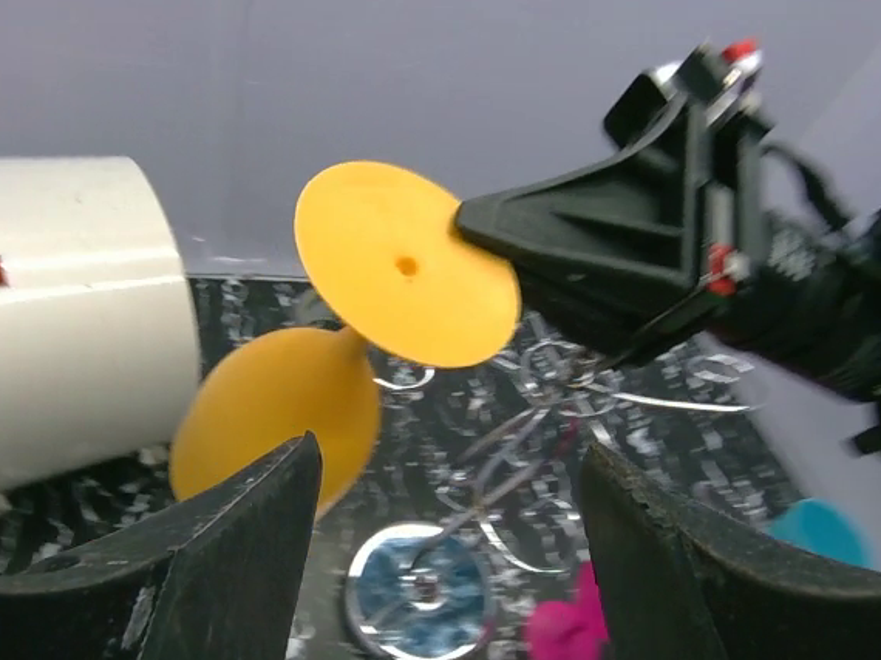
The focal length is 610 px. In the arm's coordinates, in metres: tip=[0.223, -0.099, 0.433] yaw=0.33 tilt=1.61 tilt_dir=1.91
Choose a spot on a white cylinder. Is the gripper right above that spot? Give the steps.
White cylinder: at (85, 354)
Going straight down, the gripper lands: below the picture
Offset right in the picture ≈ -0.170 m
Offset up in the picture ≈ 0.185 m
Picture right, in the arm's axes = (cos(yaw), sin(yaw)) = (cos(0.33), sin(0.33)) = (0.946, 0.324)
Picture up, in the arm's axes = (-sin(yaw), cos(yaw)) = (-0.324, 0.946)
Move = offset right × picture right + offset up × picture up = -0.170 × (0.946, 0.324) + 0.185 × (-0.324, 0.946) = (-0.221, 0.120) m
Goal = tip + move = (0.223, -0.099) + (-0.221, 0.120) = (0.002, 0.021) m
Length of the move = √((-0.221)² + 0.120²) = 0.251 m
Lined up (within 0.02 m)? 0.251 ≥ 0.02, so no
